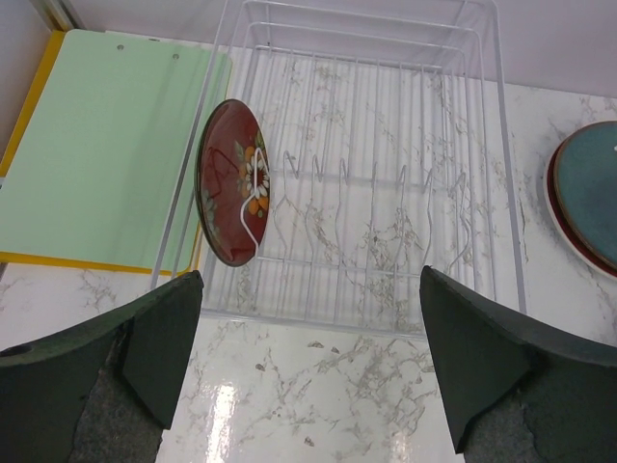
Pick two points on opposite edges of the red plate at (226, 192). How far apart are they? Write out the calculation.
Real span ≈ 15.2 cm
Opposite edges: (232, 99), (232, 265)
Span in the image = 265 - 99 = 166 px
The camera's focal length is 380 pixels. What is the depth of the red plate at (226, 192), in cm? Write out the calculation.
Depth = focal length × real span / span in the image = 380 × 15.2 / 166 = 34.8 cm
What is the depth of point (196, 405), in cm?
37.1
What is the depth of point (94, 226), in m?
0.418
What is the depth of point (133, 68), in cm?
49.3
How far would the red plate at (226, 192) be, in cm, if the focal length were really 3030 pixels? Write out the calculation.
Depth = focal length × real span / span in the image = 3030 × 15.2 / 166 = 277.4 cm
